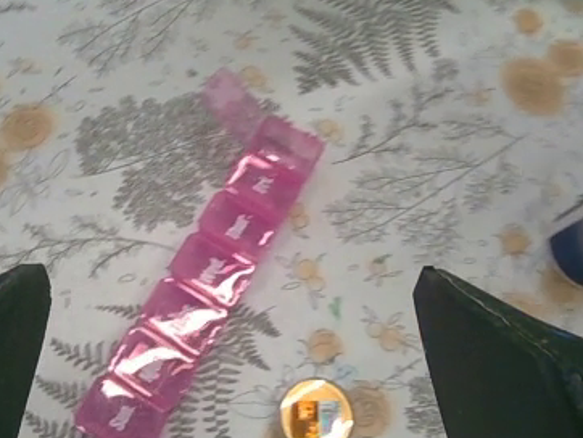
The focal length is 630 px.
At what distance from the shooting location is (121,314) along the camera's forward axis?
0.331 metres

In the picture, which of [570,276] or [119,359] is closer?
[119,359]

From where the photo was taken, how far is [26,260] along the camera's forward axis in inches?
13.03

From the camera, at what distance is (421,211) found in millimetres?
390

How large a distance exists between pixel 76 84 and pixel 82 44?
3.0 cm

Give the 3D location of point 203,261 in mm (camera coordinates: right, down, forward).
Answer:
(-46, 22, 327)

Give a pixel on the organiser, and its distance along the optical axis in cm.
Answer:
[203, 274], 32.5 cm

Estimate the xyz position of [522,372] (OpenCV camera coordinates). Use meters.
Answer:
(0.035, 0.024, 0.101)

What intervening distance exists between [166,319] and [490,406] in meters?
0.223

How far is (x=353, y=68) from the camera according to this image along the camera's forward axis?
41.9cm

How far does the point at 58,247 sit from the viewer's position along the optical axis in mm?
337

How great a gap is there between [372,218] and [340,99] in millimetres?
82

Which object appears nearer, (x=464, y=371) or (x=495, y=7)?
(x=464, y=371)

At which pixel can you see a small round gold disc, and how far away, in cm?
(316, 416), 32.0 cm

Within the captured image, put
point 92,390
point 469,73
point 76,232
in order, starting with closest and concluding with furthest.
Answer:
point 92,390 < point 76,232 < point 469,73

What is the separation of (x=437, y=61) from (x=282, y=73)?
10.9cm

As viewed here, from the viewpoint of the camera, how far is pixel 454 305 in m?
0.131

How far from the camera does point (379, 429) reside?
13.31 inches

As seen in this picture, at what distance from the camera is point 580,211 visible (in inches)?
14.54
